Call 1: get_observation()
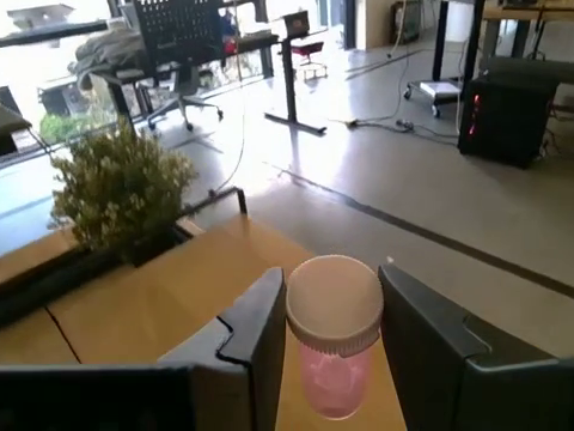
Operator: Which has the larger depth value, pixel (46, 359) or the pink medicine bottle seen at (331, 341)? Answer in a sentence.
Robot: Of the two, pixel (46, 359) and the pink medicine bottle seen at (331, 341), the farther is pixel (46, 359).
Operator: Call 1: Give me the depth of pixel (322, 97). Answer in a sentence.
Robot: From the lens, pixel (322, 97) is about 3698 millimetres away.
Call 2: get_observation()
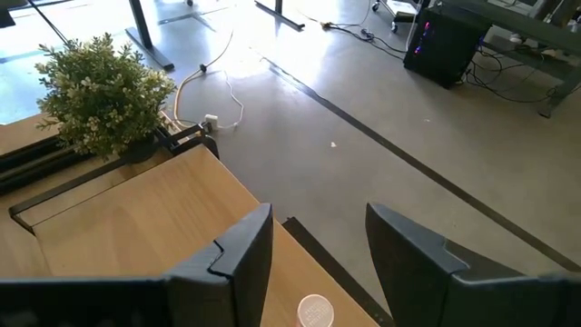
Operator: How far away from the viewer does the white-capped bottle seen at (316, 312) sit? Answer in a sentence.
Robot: The depth of the white-capped bottle seen at (316, 312) is 210 millimetres.
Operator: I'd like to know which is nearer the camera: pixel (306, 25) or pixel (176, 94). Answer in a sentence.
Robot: Between pixel (306, 25) and pixel (176, 94), the one closer to the camera is pixel (176, 94).
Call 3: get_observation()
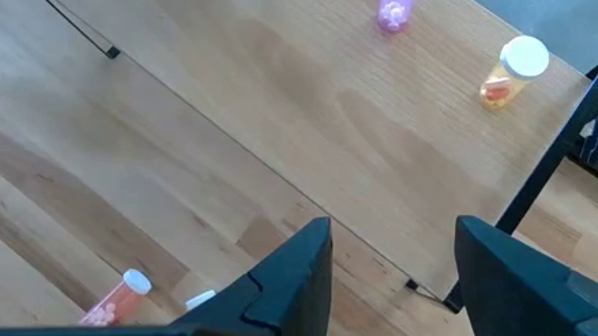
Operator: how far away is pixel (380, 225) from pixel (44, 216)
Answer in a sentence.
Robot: The segment joining pixel (44, 216) and pixel (380, 225) has a length of 350 millimetres.
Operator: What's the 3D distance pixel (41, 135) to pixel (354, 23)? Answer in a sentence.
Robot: From pixel (41, 135) to pixel (354, 23) it is 353 millimetres.
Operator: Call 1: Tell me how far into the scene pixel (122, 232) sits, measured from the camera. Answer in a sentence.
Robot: The distance from the camera to pixel (122, 232) is 465 millimetres.
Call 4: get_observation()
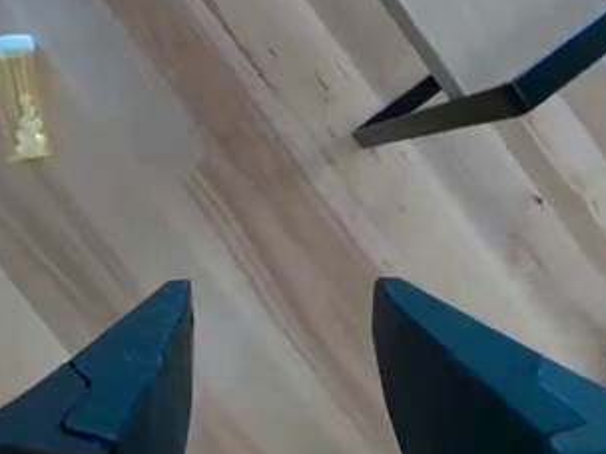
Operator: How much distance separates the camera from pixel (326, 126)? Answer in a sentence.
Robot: Looking through the camera, pixel (326, 126) is about 367 millimetres away.
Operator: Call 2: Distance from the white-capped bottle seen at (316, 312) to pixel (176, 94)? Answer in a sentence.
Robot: Pixel (176, 94) and the white-capped bottle seen at (316, 312) sit about 2053 millimetres from each other.
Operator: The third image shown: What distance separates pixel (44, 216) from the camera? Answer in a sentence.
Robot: Pixel (44, 216) appears at a camera distance of 468 millimetres.
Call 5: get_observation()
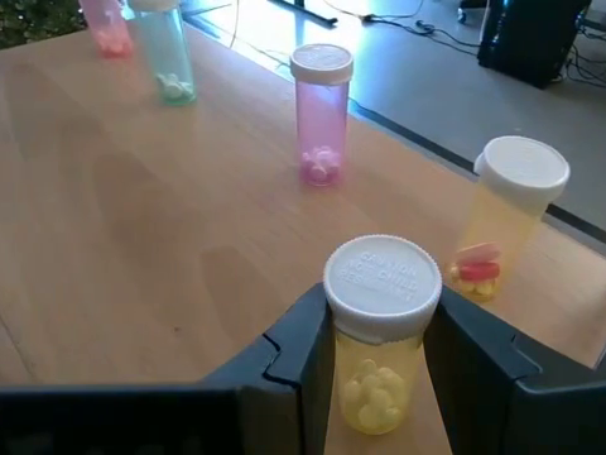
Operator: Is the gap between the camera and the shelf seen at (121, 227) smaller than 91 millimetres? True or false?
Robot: false
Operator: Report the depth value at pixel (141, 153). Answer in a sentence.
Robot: In camera coordinates, pixel (141, 153) has a depth of 227 millimetres.
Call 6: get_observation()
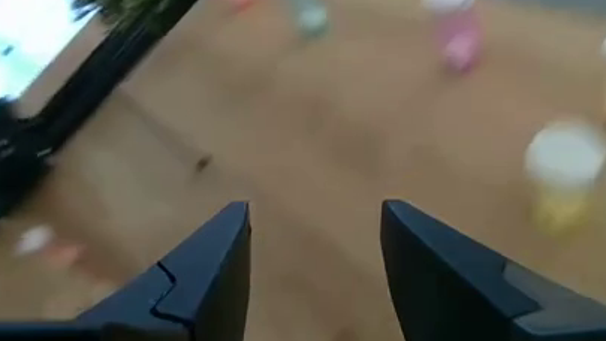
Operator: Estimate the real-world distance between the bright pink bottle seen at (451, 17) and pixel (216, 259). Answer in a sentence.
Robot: The bright pink bottle seen at (451, 17) and pixel (216, 259) are 228 millimetres apart.
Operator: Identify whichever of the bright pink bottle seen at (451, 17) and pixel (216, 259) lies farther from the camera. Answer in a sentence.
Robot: Ranking the bright pink bottle seen at (451, 17) and pixel (216, 259) by depth, the farther comes out as the bright pink bottle seen at (451, 17).
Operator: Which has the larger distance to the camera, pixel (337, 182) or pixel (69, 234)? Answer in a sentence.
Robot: Between pixel (337, 182) and pixel (69, 234), the more distant from the lens is pixel (69, 234).
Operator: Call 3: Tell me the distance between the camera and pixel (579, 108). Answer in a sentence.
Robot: As far as I can tell, pixel (579, 108) is 263 millimetres from the camera.
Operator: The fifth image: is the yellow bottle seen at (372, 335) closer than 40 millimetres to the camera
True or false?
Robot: false
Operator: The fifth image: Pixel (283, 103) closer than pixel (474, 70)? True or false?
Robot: true
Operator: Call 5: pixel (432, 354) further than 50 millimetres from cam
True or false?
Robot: true
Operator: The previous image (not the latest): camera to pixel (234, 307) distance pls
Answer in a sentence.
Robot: As far as I can tell, pixel (234, 307) is 158 millimetres from the camera.
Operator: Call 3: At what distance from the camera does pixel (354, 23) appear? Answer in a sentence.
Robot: Pixel (354, 23) appears at a camera distance of 325 millimetres.
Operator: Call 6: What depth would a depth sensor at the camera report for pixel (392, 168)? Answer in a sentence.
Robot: The depth at pixel (392, 168) is 290 millimetres.
